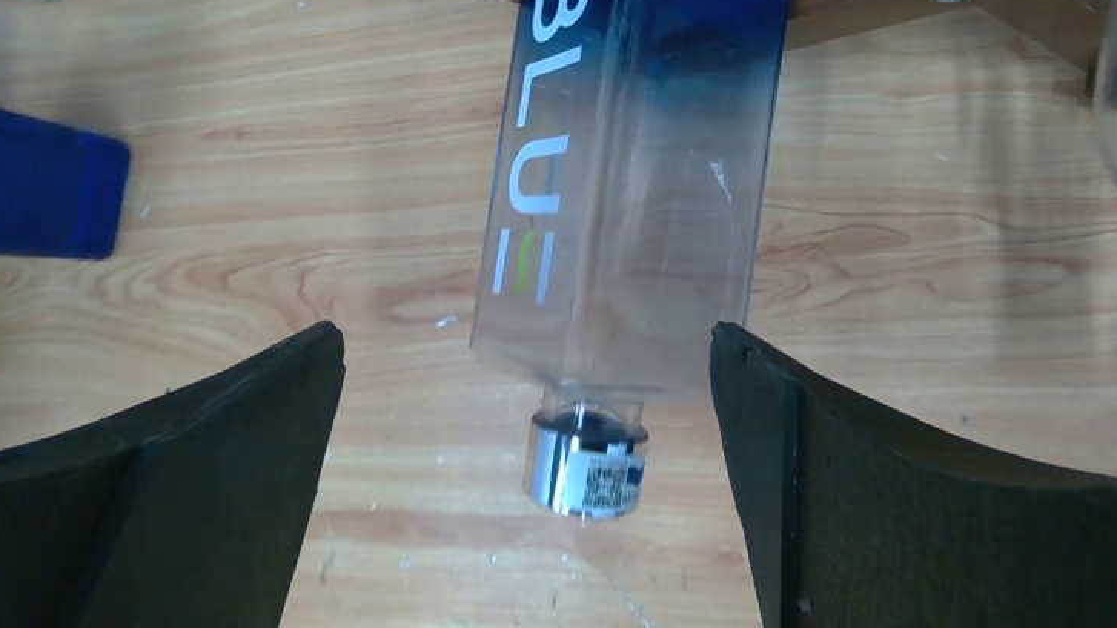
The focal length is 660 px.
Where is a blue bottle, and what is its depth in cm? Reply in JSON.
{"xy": [17, 178], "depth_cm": 26.9}
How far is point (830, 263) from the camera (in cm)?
24.3
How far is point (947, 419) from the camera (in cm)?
23.1
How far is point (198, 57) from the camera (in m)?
0.316
